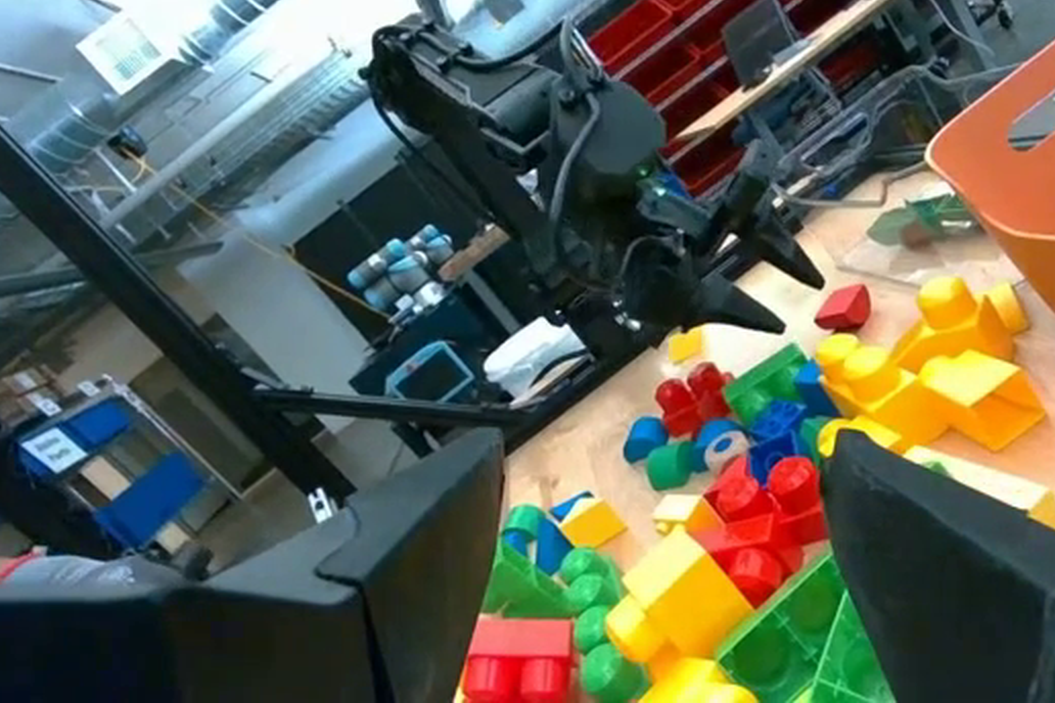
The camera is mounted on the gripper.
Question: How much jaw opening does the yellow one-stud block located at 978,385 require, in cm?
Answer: 4.2

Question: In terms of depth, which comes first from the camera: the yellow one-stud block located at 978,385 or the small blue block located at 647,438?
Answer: yellow one-stud block

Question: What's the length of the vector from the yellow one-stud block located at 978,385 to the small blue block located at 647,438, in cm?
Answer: 27.6

